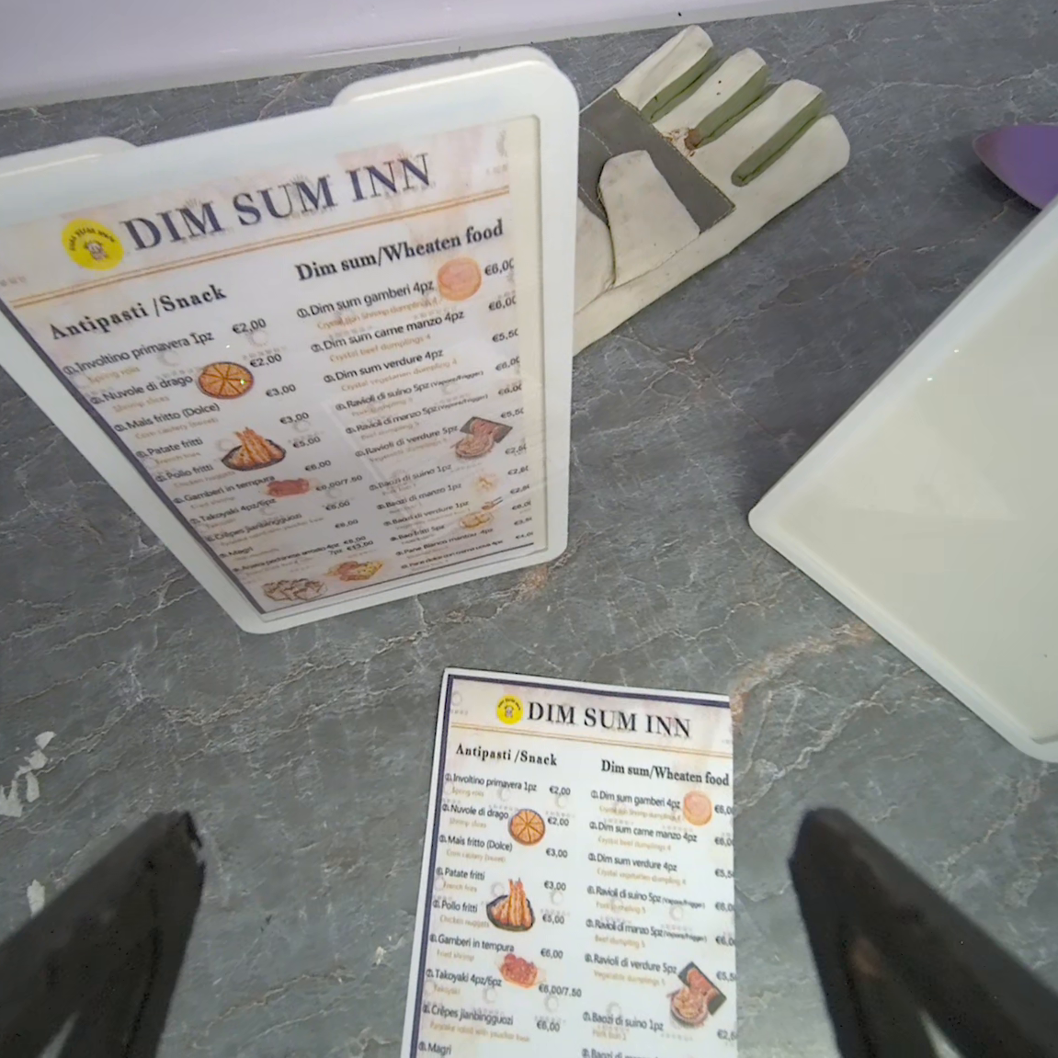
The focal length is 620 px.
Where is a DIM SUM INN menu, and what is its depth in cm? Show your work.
Position in the image: (574, 949)
Edge pixels: (424, 864), (731, 864)
Apparent span = 731 - 424 = 307 px
True span ~ 14.0 cm
Depth = focal length * true span / apparent span = 620 * 14.0 / 307 = 28.3 cm
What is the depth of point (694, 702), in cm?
30.2
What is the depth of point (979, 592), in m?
0.261
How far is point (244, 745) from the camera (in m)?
0.304
